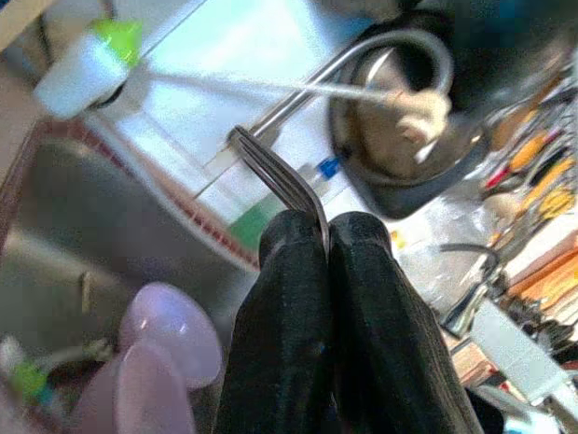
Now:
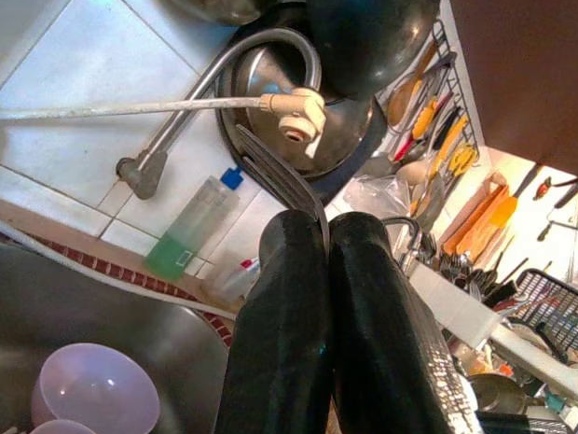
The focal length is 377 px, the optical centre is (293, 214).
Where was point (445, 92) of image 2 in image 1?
[556, 129]
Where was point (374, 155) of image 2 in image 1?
[466, 177]
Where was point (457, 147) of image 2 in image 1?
[554, 189]
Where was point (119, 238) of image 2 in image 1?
[213, 201]
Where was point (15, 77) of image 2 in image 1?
[171, 36]
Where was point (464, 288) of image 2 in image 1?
[532, 336]
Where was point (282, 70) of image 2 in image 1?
[402, 73]
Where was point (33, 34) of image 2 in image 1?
[195, 1]
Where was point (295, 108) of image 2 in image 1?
[419, 109]
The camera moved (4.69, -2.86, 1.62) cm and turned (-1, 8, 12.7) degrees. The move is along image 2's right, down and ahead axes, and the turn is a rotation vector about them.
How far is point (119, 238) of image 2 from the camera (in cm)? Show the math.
Match in image 1: (213, 201)
Lens distortion: small
With the camera's turn undone = (213, 201) rotated by (1, -8, -12.7) degrees = (155, 218)
Shift in x = 155 - 119 = 36 px
Pixels from centre = 155 - 293 = -138 px
Depth = (focal length × move right - pixels from centre × move ahead) / shift = (377 × 4.69 - (-138) × 1.62) / 36 = (1768.13 - (-223.56)) / 36 = 1991.69 / 36 = 55.3 cm
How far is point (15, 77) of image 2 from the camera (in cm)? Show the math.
Match in image 1: (171, 36)
Lens distortion: small
With the camera's turn undone = (171, 36) rotated by (1, -8, -12.7) degrees = (68, 56)
Shift in x = 68 - 15 = 53 px
Pixels from centre = 68 - 293 = -225 px
Depth = (focal length × move right - pixels from centre × move ahead) / shift = (377 × 4.69 - (-225) × 1.62) / 53 = (1768.13 - (-364.5)) / 53 = 2132.63 / 53 = 40.2 cm
